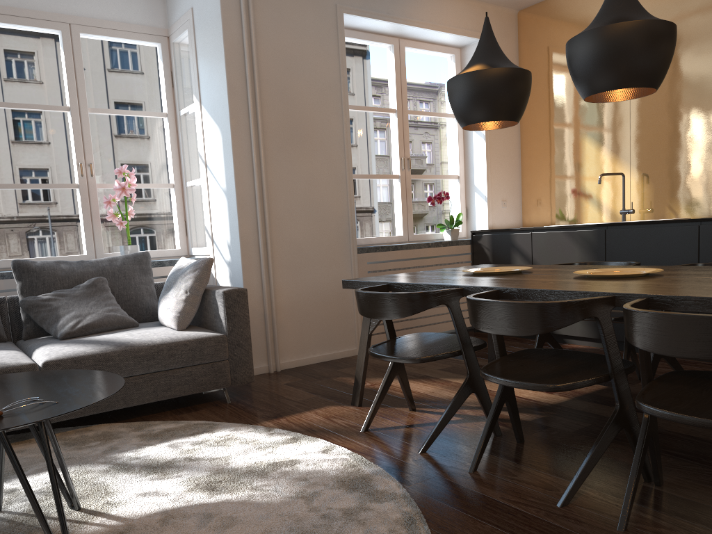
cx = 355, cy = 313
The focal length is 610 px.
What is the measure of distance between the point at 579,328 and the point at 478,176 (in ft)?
5.60

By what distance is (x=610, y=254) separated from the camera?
424cm

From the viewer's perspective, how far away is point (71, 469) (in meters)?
2.57

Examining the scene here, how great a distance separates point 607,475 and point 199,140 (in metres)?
3.50

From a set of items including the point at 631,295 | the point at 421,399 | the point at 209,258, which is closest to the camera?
the point at 631,295

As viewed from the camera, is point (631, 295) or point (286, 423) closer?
point (631, 295)

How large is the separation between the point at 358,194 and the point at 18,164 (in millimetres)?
28045

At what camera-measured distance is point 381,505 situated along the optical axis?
2066 mm

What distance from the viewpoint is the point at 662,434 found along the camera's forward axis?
2607mm

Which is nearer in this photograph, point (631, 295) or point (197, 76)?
point (631, 295)

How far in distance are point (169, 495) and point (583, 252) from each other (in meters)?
3.36

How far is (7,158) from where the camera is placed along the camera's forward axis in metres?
50.2

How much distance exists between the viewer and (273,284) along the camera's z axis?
4204 millimetres

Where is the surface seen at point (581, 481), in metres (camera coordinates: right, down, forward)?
(0.74, 0.55, 2.02)

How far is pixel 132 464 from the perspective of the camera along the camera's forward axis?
2582 mm

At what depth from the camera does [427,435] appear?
2.76 meters

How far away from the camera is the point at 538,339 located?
3.62 metres

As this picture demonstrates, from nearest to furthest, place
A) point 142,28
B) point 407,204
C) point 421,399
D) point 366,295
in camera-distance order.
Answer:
point 366,295, point 421,399, point 142,28, point 407,204

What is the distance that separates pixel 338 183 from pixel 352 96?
4982 cm

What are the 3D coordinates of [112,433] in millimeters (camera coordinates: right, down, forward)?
(-1201, 595, 3040)

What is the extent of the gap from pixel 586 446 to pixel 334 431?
1.11 m

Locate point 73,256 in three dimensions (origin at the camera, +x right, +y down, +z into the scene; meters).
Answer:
(-2.01, -0.40, 4.37)

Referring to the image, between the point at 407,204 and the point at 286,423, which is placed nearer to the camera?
the point at 286,423
